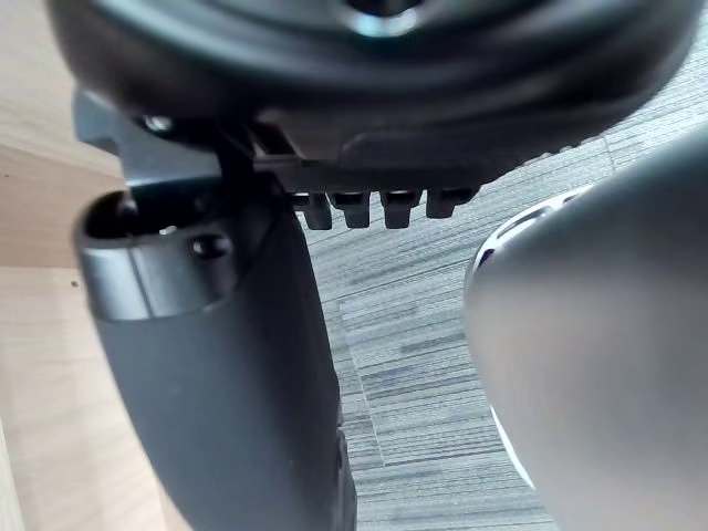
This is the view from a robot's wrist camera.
1. Please estimate how far pixel (450, 321) lies from pixel (237, 469).
[1] 54.2 centimeters
[2] 14.6 centimeters
[3] 28.2 centimeters
[1]
2. How far does pixel (596, 474) lie from the point of view of this shot?
[1] 10.1 centimeters
[2] 4.7 centimeters
[3] 2.2 centimeters
[1]
3. Quick one: depth of pixel (451, 443)?
[1] 25.9 centimeters
[2] 124.3 centimeters
[3] 56.8 centimeters
[4] 11.8 centimeters
[3]
4. For pixel (450, 321) and pixel (641, 198), whose distance to the camera is larger?
[1] pixel (641, 198)
[2] pixel (450, 321)
[2]
5. What is the distance between the camera and pixel (69, 321)?
[1] 34.4 centimeters
[2] 60.7 centimeters
[3] 11.0 centimeters
[4] 19.5 centimeters
[2]
6. Given 10 centimeters, is pixel (138, 436) nearer the camera than that?
[1] Yes
[2] No
[1]
7. How far is pixel (237, 469) from me, looking through this camera?
[1] 5.9 centimeters
[2] 0.6 centimeters
[3] 2.7 centimeters
[4] 1.3 centimeters
[1]
